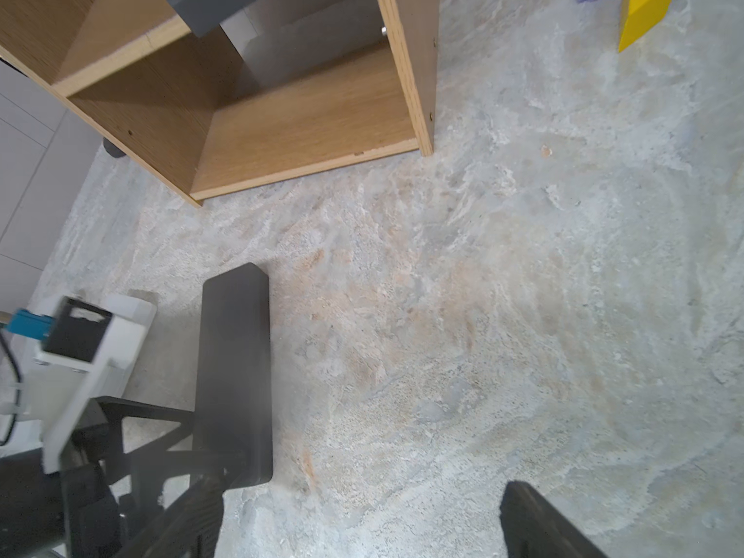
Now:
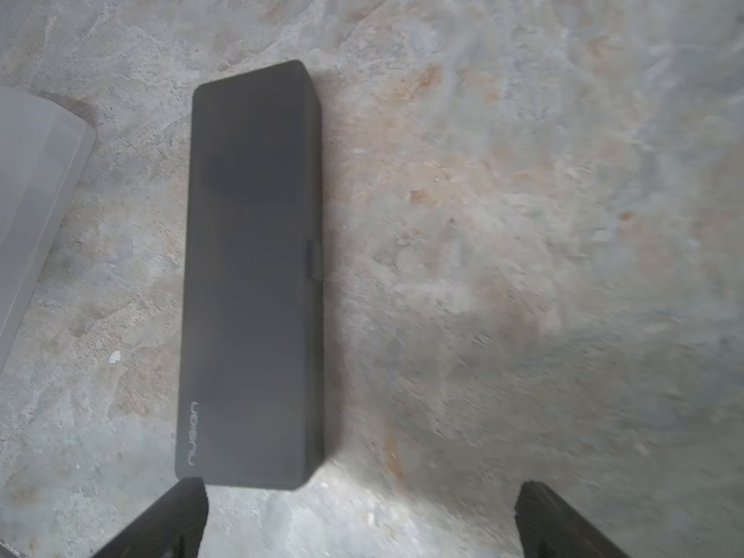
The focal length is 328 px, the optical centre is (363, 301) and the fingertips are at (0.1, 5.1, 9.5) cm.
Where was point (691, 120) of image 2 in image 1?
[433, 259]
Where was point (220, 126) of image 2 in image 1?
[215, 299]
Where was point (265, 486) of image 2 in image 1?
[244, 486]
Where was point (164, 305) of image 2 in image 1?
[189, 398]
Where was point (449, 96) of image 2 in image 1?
[328, 263]
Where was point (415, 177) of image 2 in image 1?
[313, 307]
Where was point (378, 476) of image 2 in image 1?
[301, 479]
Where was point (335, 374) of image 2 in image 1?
[277, 421]
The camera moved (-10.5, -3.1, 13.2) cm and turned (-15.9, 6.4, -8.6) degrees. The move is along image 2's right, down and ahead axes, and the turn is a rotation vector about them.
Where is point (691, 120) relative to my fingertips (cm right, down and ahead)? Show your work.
In image 1: (433, 259)
Lens distortion: small
Without the rotation = (433, 259) rotated by (15.9, -6.4, 8.6) degrees = (412, 172)
Disparity in x = 412 - 691 = -279 px
Pixels from centre = 412 - 363 = 49 px
Depth = (focal length · move right - pixels from centre · move ahead) / disparity = (328 · (-10.5) - 49 · 13.2) / (-279) = (-3444 - 646.8) / (-279) = -4090.8 / (-279) = 14.7 cm
Right of the camera ≈ 14.8 cm
Down from the camera ≈ -7.6 cm
From the fingertips = (right, down, depth) - fingertips = (14.8, -7.6, 14.7) - (0.1, 5.1, 9.5) = (14.7, -12.7, 5.2) cm
Would the fingertips close on that exact spot? no
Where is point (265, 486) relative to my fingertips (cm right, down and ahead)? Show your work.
In image 1: (244, 486)
Lens distortion: small
Without the rotation = (244, 486) rotated by (15.9, -6.4, 8.6) degrees = (196, 365)
Disparity in y = 365 - 486 = -121 px
Pixels from centre = 365 - 301 = 64 px
Depth = (focal length · move down - pixels from centre · move ahead) / disparity = (328 · (-3.1) - 64 · 13.2) / (-121) = (-1016.8 - 844.8) / (-121) = -1861.6 / (-121) = 15.4 cm
Right of the camera ≈ -4.6 cm
Down from the camera ≈ 8.1 cm
From the fingertips = (right, down, depth) - fingertips = (-4.6, 8.1, 15.4) - (0.1, 5.1, 9.5) = (-4.7, 3.0, 5.9) cm
Would the fingertips close on that exact spot? no
